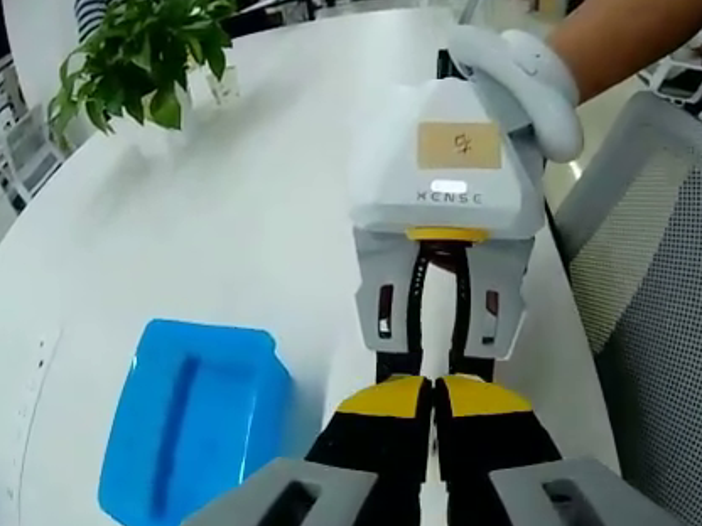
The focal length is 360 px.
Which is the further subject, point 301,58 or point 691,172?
point 301,58

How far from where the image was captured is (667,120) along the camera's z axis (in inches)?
6.78

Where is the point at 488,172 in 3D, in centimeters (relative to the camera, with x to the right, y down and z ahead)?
(3.9, -2.5, 9.3)

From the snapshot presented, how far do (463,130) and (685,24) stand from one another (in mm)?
212

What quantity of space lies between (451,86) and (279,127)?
0.522 meters

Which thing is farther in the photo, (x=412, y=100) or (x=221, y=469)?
(x=221, y=469)

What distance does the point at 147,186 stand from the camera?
53.2 cm

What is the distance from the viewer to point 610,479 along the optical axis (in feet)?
0.141

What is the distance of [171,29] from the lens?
1.368ft

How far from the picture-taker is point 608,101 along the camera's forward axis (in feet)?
6.593

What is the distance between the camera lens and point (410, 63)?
2.295ft

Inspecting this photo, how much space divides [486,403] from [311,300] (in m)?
0.238

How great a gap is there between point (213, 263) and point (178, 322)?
12.5cm

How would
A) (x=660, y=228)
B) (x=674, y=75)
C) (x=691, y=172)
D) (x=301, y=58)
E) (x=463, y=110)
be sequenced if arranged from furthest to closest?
(x=674, y=75), (x=301, y=58), (x=660, y=228), (x=691, y=172), (x=463, y=110)

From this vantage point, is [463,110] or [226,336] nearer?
[463,110]

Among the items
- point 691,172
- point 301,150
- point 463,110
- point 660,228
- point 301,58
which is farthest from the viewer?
point 301,58

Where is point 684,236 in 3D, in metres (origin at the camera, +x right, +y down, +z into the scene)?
(0.231, -0.010, 0.169)

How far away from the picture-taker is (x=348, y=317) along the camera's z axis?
29.3cm

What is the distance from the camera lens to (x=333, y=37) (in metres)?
1.026

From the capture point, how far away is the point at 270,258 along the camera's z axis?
1.174 ft

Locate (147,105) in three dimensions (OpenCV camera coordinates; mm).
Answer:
(-350, -235, 476)

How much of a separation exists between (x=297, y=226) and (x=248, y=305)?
0.349 ft

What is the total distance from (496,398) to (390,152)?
0.077 m
